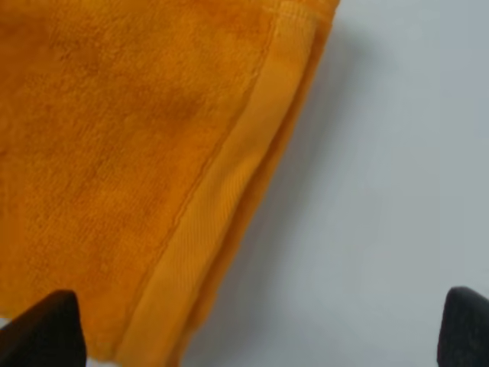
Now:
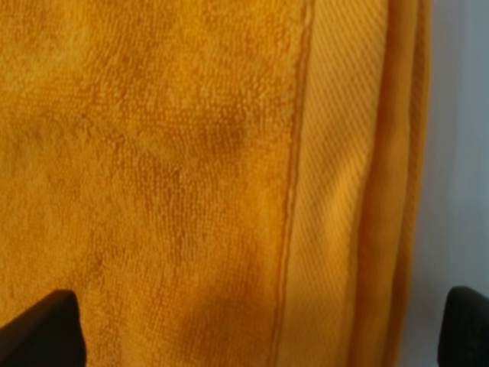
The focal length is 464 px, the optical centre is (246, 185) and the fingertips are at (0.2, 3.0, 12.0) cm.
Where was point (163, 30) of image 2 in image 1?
[160, 26]
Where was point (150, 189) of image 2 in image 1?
[97, 116]
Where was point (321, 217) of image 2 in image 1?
[222, 182]
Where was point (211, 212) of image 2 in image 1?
[138, 152]
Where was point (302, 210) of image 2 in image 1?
[212, 174]
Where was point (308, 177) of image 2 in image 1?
[225, 156]
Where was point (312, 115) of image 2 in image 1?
[241, 123]
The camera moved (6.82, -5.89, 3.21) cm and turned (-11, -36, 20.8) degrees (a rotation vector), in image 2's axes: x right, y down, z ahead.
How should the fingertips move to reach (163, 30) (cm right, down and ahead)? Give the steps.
Match in image 1: (160, 26)
Lens distortion: small
Corrected for the turn = (160, 26) rotated by (11, 36, -20.8) degrees = (386, -103)
Parallax in x = 386 - 163 = 223 px
Pixels from centre = 386 - 246 = 140 px
Depth = (focal length × move right - pixels from centre × move ahead) / parallax = (464 × 6.82 - 140 × 3.21) / 223 = (3164.48 - 449.4) / 223 = 2715.08 / 223 = 12.2 cm
Right of the camera = (x - centre x) × depth / focal length = (163 - 246) × 12.2 / 464 = -2.2 cm
Down from the camera = (y - centre y) × depth / focal length = (30 - 185) × 12.2 / 464 = -4.1 cm
From the fingertips = (right, down, depth) - fingertips = (-2.2, -4.1, 12.2) - (0.2, 3.0, 12.0) = (-2.4, -7.1, 0.2) cm
Is that point where the fingertips would close? no
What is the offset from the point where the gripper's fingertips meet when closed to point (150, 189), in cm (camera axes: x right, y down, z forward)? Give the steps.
Match in image 1: (97, 116)
Lens distortion: small
Corrected for the turn = (97, 116) rotated by (11, 36, -20.8) degrees = (360, 27)
Parallax in x = 360 - 150 = 210 px
Pixels from centre = 360 - 246 = 114 px
Depth = (focal length × move right - pixels from centre × move ahead) / parallax = (464 × 6.82 - 114 × 3.21) / 210 = (3164.48 - 365.94) / 210 = 2798.54 / 210 = 13.3 cm
Right of the camera = (x - centre x) × depth / focal length = (150 - 246) × 13.3 / 464 = -2.8 cm
Down from the camera = (y - centre y) × depth / focal length = (189 - 185) × 13.3 / 464 = 0.1 cm
From the fingertips = (right, down, depth) - fingertips = (-2.8, 0.1, 13.3) - (0.2, 3.0, 12.0) = (-3.0, -2.9, 1.3) cm
Is that point where the fingertips would close? no
